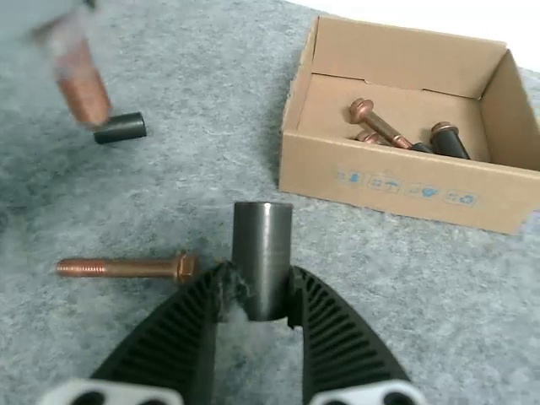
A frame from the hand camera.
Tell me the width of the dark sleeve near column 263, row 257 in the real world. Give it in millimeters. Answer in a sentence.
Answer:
Side to side, the width of the dark sleeve near column 263, row 257 is about 20 mm.
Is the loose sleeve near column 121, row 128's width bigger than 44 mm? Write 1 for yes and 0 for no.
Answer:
0
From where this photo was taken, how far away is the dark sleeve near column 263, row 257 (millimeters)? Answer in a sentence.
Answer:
From the viewpoint of this photo, the dark sleeve near column 263, row 257 is 123 mm away.
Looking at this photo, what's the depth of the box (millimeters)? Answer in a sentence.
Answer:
The box lies at roughly 219 mm from the camera.
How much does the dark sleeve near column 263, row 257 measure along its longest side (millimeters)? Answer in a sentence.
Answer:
At full length, the dark sleeve near column 263, row 257 measures close to 38 mm.
